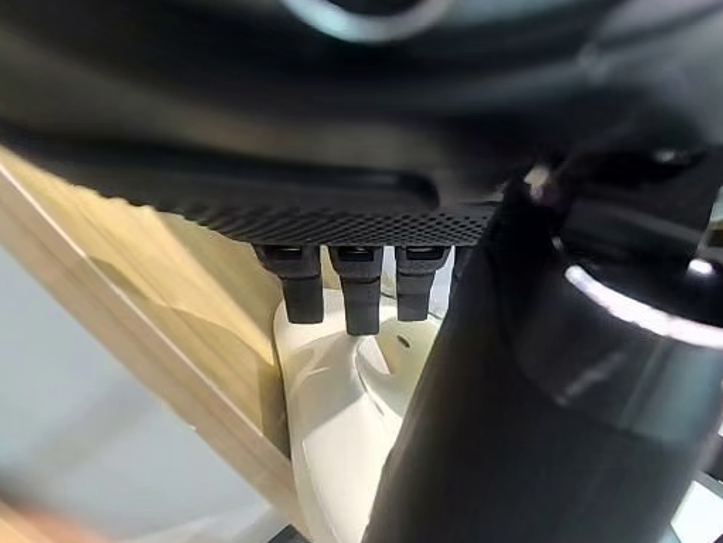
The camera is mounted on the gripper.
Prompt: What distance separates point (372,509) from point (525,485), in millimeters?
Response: approx. 35 millimeters

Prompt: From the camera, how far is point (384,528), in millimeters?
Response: approx. 74 millimeters

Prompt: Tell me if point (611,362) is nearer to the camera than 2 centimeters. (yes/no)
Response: no

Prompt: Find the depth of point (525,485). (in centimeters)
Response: approx. 5.5 centimeters

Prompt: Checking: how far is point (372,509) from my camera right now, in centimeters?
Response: approx. 7.9 centimeters

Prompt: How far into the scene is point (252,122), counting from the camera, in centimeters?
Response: approx. 5.6 centimeters

